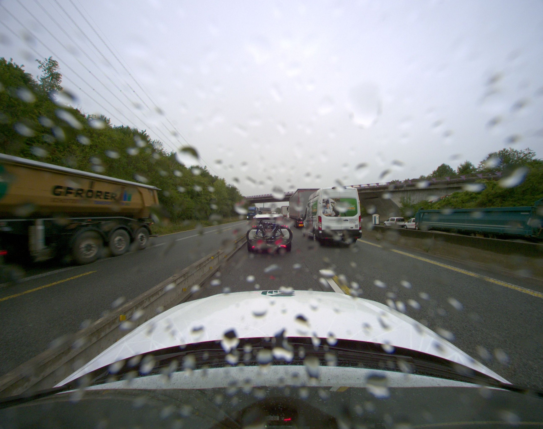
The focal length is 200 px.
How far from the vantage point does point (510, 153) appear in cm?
4319

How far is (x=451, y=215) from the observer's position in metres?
11.0

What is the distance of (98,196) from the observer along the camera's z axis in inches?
286

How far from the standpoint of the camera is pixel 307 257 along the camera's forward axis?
22.9ft

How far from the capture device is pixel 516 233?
8.01m

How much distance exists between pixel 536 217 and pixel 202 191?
36551 mm

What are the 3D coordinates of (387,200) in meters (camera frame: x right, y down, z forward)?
(28.63, -3.21, 52.03)

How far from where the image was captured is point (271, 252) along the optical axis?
7146mm

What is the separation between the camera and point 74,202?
6.11 meters

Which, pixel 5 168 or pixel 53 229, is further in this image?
pixel 53 229

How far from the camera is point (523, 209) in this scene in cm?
774

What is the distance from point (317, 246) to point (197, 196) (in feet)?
99.9

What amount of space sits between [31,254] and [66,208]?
1.39 m

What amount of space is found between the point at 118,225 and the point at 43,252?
3.30 meters

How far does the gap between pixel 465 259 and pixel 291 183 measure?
14.5 m

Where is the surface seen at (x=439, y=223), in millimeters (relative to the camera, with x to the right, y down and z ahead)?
(9577, 595, 11850)

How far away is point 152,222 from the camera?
35.1 feet

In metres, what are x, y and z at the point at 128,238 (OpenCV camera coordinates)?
(-6.02, 1.04, 8.34)

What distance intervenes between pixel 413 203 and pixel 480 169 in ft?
63.1

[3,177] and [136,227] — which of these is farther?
[136,227]

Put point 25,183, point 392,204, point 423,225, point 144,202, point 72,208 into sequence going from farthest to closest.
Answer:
point 392,204, point 423,225, point 144,202, point 72,208, point 25,183

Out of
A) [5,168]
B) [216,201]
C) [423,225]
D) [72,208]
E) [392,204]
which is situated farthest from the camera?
[392,204]

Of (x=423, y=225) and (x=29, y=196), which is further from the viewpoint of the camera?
(x=423, y=225)
